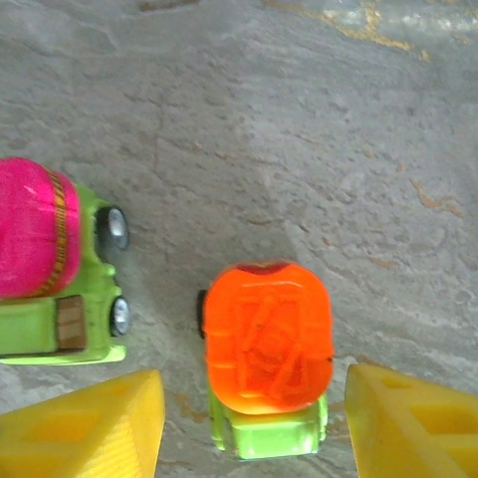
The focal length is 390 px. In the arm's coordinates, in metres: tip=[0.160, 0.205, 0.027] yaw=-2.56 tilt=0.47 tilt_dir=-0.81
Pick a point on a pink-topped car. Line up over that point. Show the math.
Pink-topped car: pixel (26, 259)
Where the gripper would land: (255, 386)
Error right in the picture: about -0.043 m
Error up in the picture: about 0.032 m
Picture right, in the arm's axes = (cos(yaw), sin(yaw)) = (cos(-2.56), sin(-2.56)) = (-0.836, -0.549)
Picture up, in the arm's axes = (-sin(yaw), cos(yaw)) = (0.549, -0.836)
Move = error right * picture right + error up * picture up = -0.043 * (-0.836, -0.549) + 0.032 * (0.549, -0.836) = (0.054, -0.003) m
Goal = tip + move = (0.160, 0.205) + (0.054, -0.003) = (0.214, 0.202) m
Distance to move = sqrt(0.054^2 + (-0.003)^2) = 0.054 m
Lined up before the move (within 0.02 m)? 0.054 >= 0.02, so no
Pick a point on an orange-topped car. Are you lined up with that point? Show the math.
Orange-topped car: pixel (268, 339)
Where the gripper would land: (255, 386)
Error right in the picture: about 0.004 m
Error up in the picture: about 0.017 m
Picture right, in the arm's axes = (cos(yaw), sin(yaw)) = (cos(-2.56), sin(-2.56)) = (-0.836, -0.549)
Picture up, in the arm's axes = (-sin(yaw), cos(yaw)) = (0.549, -0.836)
Move = error right * picture right + error up * picture up = 0.004 * (-0.836, -0.549) + 0.017 * (0.549, -0.836) = (0.006, -0.016) m
Goal = tip + move = (0.160, 0.205) + (0.006, -0.016) = (0.166, 0.189) m
Distance to move = sqrt(0.006^2 + (-0.016)^2) = 0.017 m
Lined up (within 0.02 m)? 0.017 < 0.02, so yes
